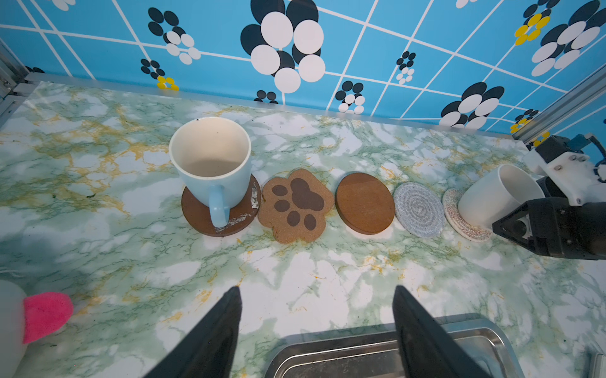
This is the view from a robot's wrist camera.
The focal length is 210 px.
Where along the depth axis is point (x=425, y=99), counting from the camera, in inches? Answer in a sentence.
The distance between the lens and point (x=425, y=99) is 21.1 inches.

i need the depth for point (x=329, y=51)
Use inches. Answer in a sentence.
Looking through the camera, point (x=329, y=51) is about 16.4 inches away.

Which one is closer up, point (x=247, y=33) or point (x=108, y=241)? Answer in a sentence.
Of point (x=247, y=33) and point (x=108, y=241), nearest the camera position is point (x=108, y=241).

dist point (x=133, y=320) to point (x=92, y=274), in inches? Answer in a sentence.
Measured point to point, point (x=133, y=320) and point (x=92, y=274) are 3.0 inches apart.

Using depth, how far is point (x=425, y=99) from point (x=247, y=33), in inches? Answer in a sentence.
A straight line from point (x=425, y=99) to point (x=247, y=33) would be 17.1 inches long.

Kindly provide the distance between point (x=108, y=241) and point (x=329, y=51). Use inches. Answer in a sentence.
The segment joining point (x=108, y=241) and point (x=329, y=51) has a length of 17.9 inches.

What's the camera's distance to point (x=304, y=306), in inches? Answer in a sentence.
Looking through the camera, point (x=304, y=306) is about 11.3 inches away.

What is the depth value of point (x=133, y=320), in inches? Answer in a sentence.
The distance between the lens and point (x=133, y=320) is 9.7 inches.

